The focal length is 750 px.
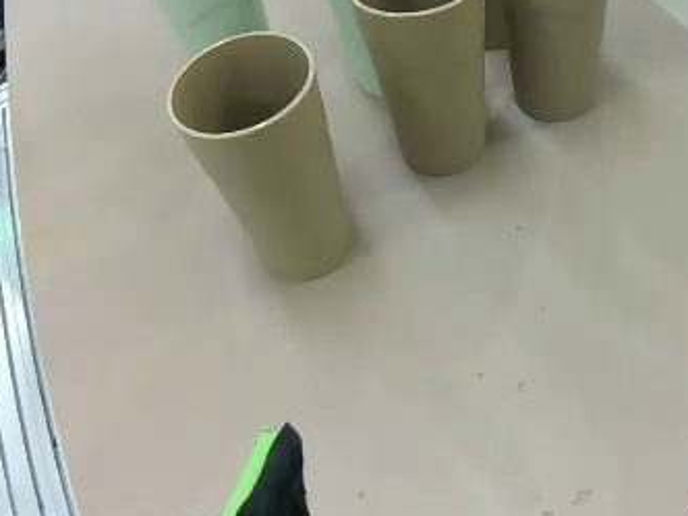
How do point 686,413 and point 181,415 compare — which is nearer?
point 686,413

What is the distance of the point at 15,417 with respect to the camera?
26.99 inches

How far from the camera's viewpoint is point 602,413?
0.422m

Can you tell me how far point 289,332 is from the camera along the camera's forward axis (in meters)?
0.506

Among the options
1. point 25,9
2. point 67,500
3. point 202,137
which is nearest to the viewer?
point 202,137

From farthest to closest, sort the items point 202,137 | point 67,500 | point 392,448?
point 67,500 → point 392,448 → point 202,137

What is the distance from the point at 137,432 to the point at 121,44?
0.445 metres

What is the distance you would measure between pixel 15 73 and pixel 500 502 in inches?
27.15

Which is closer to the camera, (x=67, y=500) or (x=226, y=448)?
(x=226, y=448)

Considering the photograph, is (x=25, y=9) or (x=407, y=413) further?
(x=25, y=9)

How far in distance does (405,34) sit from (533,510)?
293mm

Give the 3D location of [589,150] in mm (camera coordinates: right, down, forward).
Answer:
(186, -82, 536)

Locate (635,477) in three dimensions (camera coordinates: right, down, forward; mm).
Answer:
(166, 130, 395)

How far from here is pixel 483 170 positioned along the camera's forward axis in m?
0.549

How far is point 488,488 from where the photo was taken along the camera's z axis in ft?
1.360

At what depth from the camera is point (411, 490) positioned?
425 millimetres

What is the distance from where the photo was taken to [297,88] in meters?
0.453

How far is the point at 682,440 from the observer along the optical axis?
1.308 ft

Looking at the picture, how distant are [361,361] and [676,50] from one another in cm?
38.3

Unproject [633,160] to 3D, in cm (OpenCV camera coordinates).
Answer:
(21.6, -7.3, 52.2)

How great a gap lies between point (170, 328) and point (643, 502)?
13.45 inches

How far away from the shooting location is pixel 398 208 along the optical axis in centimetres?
54.6

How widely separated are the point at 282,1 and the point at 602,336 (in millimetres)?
480
